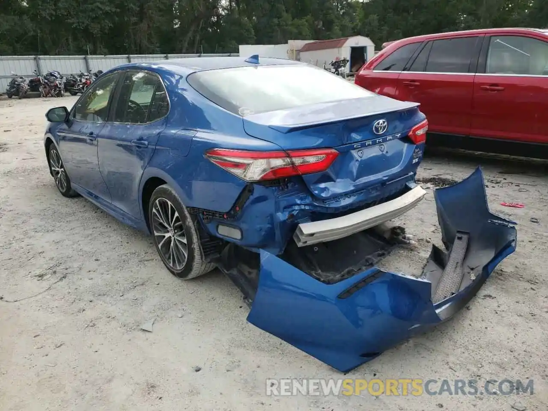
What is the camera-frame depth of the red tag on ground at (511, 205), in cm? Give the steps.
Edge pixels: (500, 203), (524, 206)
True size across the line of sight ≈ 25.2 cm
Size in the image = √((524 − 500)² + (206 − 203)²) = 24 px
Focal length ≈ 450 px
Depth = focal length × true size / size in the image = 450 × 25.2 / 24 = 472.5 cm
